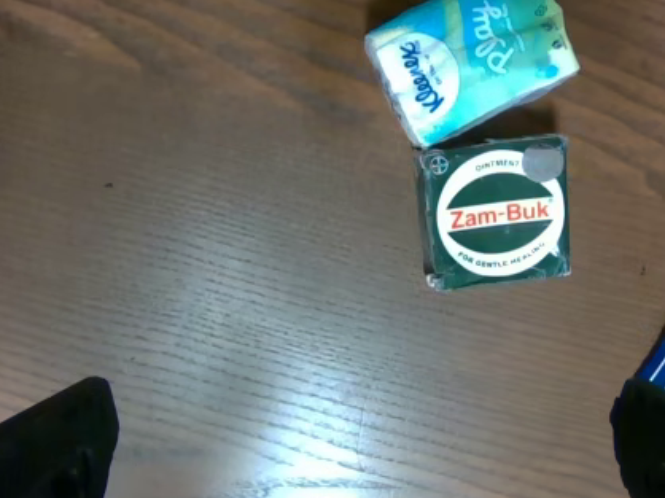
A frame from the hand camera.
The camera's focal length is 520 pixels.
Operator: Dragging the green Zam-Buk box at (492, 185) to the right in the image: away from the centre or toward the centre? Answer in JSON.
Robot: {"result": "away from the centre"}
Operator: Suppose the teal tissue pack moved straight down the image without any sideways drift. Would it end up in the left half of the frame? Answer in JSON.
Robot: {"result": "no"}
